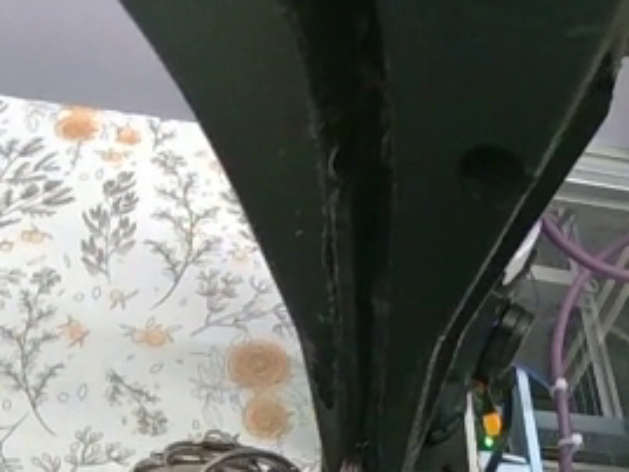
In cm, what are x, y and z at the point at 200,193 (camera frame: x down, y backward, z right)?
(-2.8, -67.4, -8.1)

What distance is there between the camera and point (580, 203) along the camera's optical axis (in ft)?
2.450

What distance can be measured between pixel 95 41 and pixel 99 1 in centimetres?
3.6

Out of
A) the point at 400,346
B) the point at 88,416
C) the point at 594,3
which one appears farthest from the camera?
the point at 88,416

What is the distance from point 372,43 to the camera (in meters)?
0.094

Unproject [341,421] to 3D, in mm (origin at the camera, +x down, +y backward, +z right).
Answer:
(28, -136, 4)

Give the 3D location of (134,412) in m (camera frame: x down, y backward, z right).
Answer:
(0.101, -0.521, -0.103)

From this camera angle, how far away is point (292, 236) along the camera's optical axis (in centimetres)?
11.3

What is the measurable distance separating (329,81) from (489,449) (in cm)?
48.0

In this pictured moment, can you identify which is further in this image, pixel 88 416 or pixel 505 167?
pixel 88 416

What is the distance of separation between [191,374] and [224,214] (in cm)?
14.8

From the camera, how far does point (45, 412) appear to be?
0.512 m

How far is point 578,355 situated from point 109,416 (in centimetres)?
31.4

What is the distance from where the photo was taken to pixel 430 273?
0.110m

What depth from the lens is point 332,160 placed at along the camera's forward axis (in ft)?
0.333

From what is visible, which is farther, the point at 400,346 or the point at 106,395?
the point at 106,395

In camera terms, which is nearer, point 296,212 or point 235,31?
point 235,31

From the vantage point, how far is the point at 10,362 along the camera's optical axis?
1.755ft

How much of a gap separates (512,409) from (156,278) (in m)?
0.245

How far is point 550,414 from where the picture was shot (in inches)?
22.32

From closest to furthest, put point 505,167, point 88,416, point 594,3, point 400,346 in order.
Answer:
point 594,3 → point 505,167 → point 400,346 → point 88,416

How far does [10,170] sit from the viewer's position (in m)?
0.662
